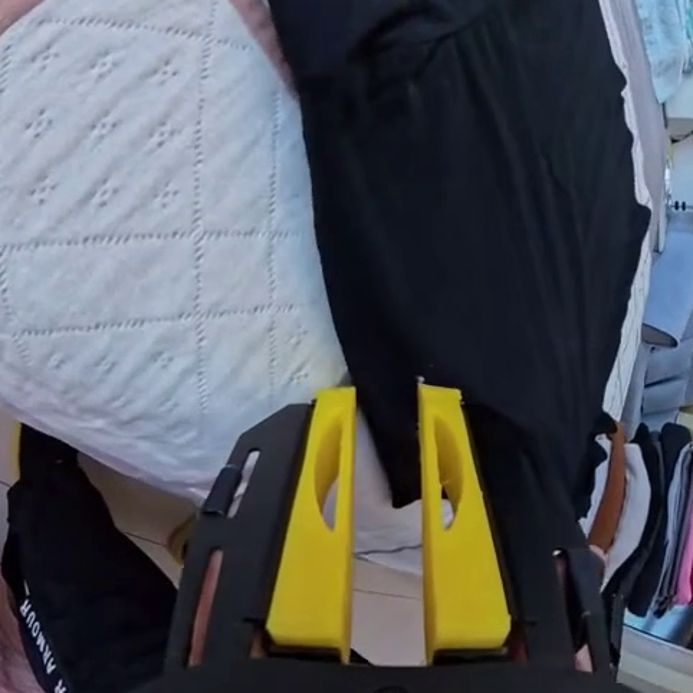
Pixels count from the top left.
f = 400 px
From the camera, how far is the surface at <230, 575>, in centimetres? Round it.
~7 centimetres
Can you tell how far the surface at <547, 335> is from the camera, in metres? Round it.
~0.36 metres
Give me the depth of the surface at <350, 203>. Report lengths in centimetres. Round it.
~17 centimetres
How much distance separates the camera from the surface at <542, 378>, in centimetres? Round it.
~37 centimetres
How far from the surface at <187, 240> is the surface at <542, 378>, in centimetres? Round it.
~34 centimetres
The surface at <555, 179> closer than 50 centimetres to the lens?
yes
